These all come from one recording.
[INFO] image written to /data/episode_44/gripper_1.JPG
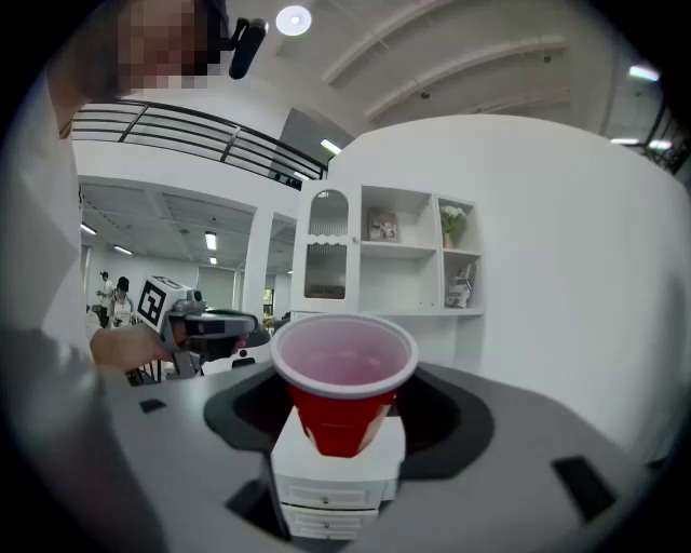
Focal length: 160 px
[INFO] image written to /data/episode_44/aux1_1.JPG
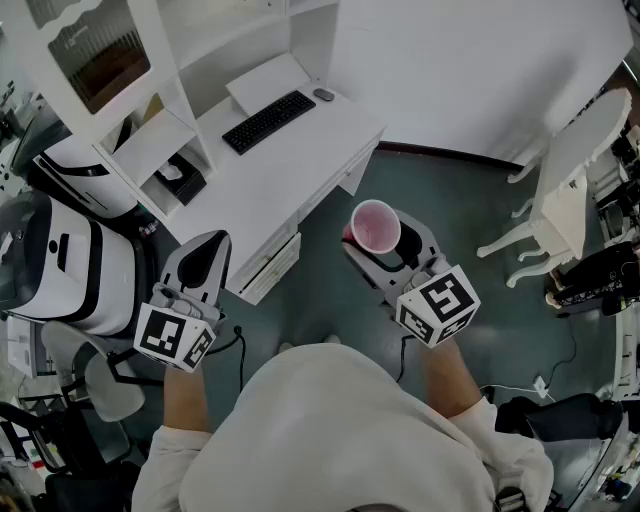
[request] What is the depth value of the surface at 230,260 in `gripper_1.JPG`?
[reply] 12.4 ft
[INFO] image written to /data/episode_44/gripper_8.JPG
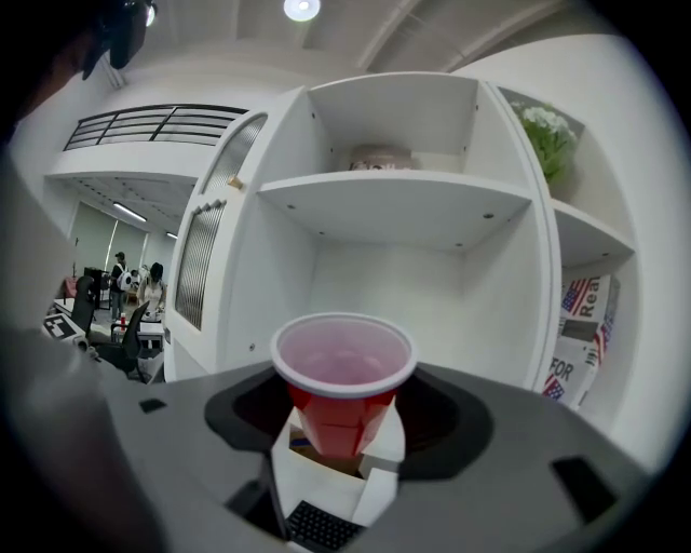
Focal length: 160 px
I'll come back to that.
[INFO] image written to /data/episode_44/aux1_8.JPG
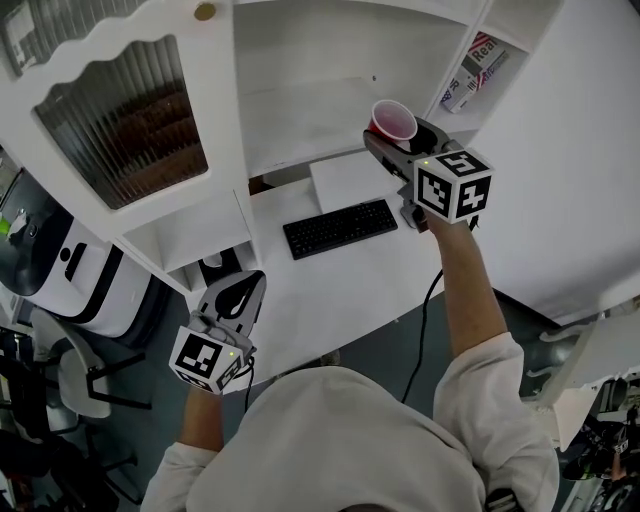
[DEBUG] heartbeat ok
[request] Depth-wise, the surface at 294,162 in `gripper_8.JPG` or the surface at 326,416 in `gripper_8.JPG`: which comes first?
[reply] The surface at 326,416 in `gripper_8.JPG`
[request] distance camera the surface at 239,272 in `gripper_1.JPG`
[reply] 12.3 ft
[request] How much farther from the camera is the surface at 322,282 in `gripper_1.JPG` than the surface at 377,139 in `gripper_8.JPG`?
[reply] 1.1 ft
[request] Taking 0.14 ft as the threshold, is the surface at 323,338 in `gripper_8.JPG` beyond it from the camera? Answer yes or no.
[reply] Yes
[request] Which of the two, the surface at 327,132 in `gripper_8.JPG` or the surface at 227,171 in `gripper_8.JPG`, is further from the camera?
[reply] The surface at 327,132 in `gripper_8.JPG`
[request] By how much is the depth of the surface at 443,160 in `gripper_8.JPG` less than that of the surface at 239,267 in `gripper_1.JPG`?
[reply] 11.1 ft
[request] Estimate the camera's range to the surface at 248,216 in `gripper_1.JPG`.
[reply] 8.0 ft
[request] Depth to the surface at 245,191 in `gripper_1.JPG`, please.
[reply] 5.6 ft
